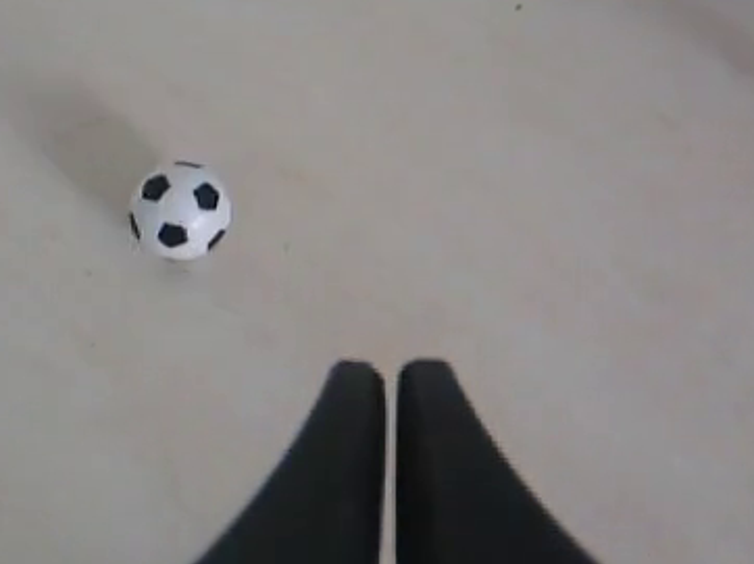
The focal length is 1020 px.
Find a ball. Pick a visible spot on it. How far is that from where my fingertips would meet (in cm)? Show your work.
Where the fingertips would meet: at (399, 430), depth ≈ 12.0 cm
Ball: at (180, 207), depth ≈ 35.2 cm
Forward = object depth − fingertip depth = 35.2 − 12.0 = 23.2 cm
Right of the fingertips ≈ -7.6 cm
Down from the fingertips ≈ -1.5 cm
Distance = √(forward² + right² + down²) = √(23.2² + (-7.6)² + (-1.5)²) = 24.5 cm
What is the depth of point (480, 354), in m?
0.370
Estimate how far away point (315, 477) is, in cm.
8.8
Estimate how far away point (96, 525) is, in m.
0.325
